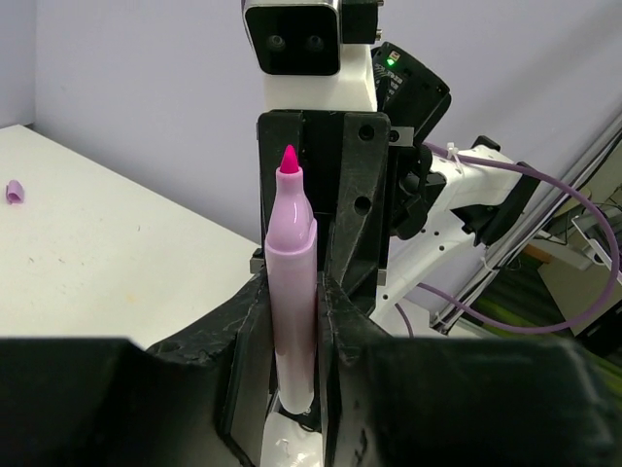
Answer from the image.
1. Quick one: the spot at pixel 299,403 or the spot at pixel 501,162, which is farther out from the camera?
spot at pixel 501,162
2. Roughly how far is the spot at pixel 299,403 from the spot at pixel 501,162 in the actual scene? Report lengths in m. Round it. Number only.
0.37
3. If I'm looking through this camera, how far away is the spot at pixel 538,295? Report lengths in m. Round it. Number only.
3.31
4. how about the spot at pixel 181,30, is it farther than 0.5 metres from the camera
Yes
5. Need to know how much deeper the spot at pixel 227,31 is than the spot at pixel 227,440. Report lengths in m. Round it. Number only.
0.59
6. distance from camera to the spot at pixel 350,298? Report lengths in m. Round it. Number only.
0.20
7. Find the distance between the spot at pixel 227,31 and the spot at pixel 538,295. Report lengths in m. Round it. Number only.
3.51
